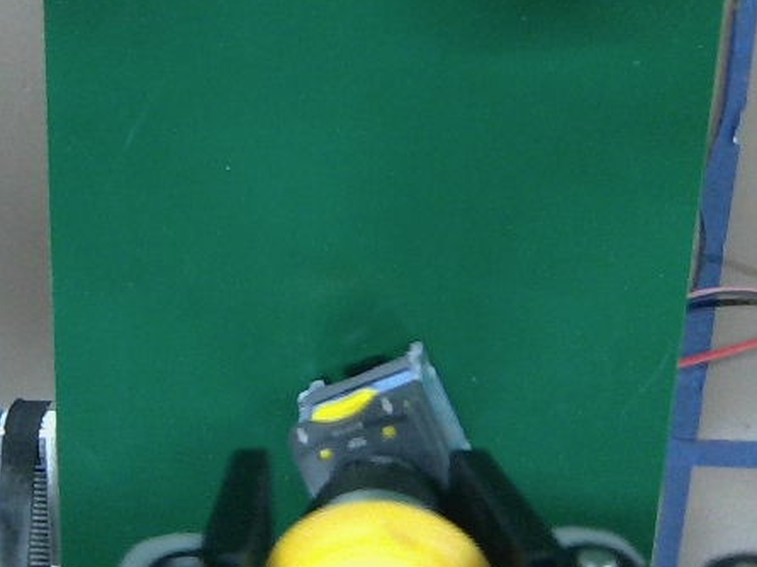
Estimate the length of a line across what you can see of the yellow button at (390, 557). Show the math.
Actual size ~ 3.4 cm
Endpoints: (270, 557), (484, 557)
Size in pixels = 484 - 270 = 214 px
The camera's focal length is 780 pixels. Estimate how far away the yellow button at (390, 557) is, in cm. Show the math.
Depth = focal length * actual size / size in pixels = 780 * 3.4 / 214 = 12.4 cm
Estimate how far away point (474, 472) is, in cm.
14.4
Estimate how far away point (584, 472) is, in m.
0.19
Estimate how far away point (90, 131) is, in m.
0.18
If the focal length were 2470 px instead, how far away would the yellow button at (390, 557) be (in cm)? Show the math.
Depth = focal length * actual size / size in pixels = 2470 * 3.4 / 214 = 39.2 cm
